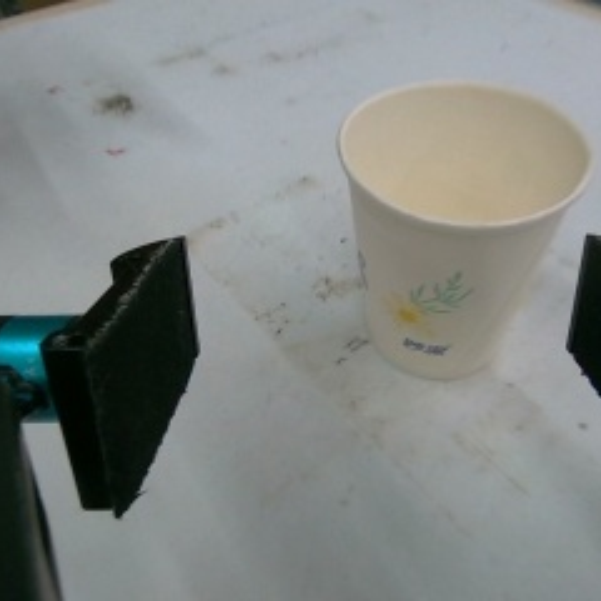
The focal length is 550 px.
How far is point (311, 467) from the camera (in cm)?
17.4
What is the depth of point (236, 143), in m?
0.304
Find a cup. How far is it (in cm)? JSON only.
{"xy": [464, 156], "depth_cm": 18.1}
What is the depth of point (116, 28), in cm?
42.1
